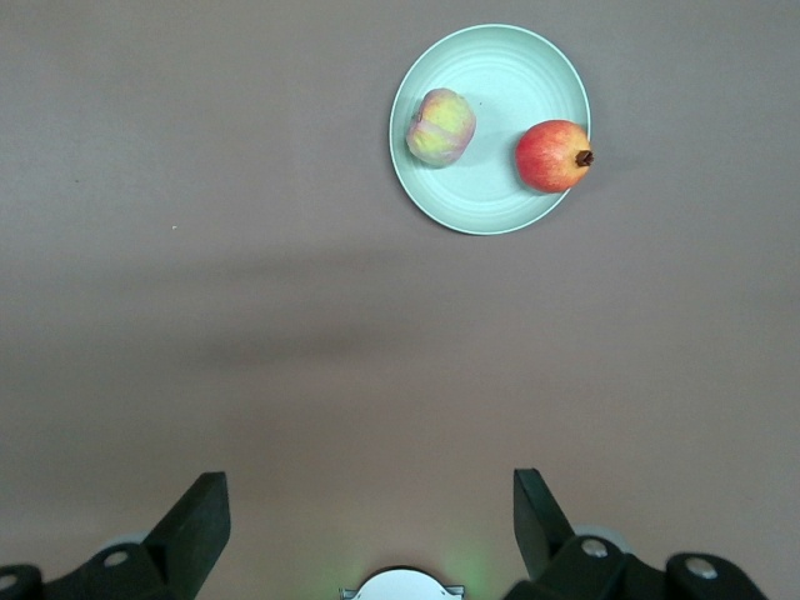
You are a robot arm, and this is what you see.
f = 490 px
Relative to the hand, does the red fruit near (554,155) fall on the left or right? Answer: Right.
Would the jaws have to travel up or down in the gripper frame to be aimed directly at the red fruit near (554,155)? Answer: Up.
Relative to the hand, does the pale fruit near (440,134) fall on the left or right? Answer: Right.
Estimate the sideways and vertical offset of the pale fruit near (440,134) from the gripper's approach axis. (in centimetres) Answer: Right 5.3 centimetres and up 19.4 centimetres.
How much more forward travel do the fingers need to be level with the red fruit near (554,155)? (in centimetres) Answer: 34.8 centimetres.
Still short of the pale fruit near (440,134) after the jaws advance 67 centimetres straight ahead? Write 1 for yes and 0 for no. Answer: 0
